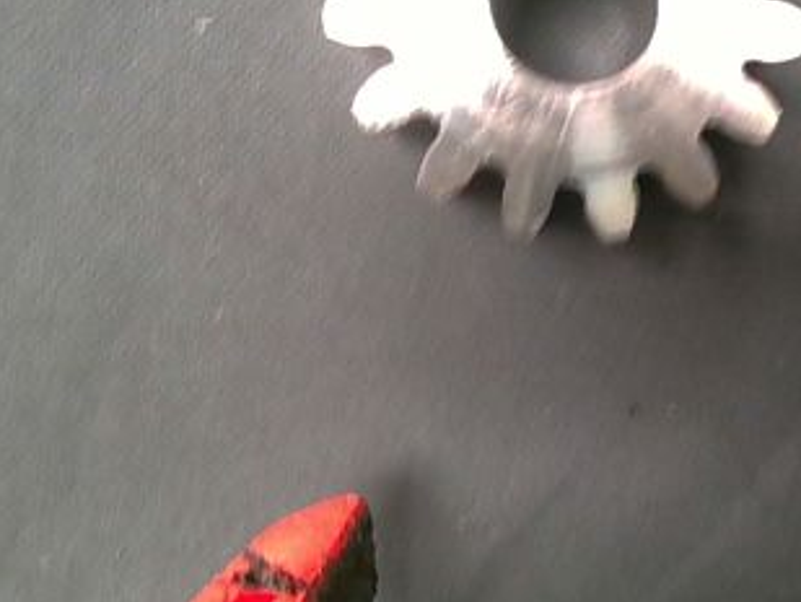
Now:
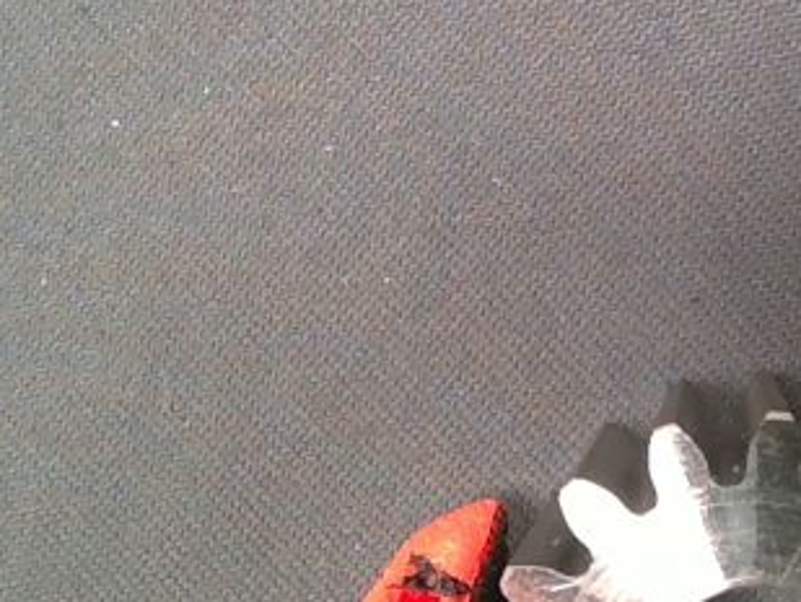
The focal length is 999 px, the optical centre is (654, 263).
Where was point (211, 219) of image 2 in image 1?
out of view
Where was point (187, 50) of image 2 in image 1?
out of view
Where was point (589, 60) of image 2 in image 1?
out of view
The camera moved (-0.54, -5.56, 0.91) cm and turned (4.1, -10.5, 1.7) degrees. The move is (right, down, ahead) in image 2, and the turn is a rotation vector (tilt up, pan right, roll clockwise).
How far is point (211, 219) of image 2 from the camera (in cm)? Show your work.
Match in image 1: out of view, so can't triangulate
Depth ≈ 10.3 cm
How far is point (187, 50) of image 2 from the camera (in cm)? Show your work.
Match in image 1: out of view, so can't triangulate
Depth ≈ 10.2 cm
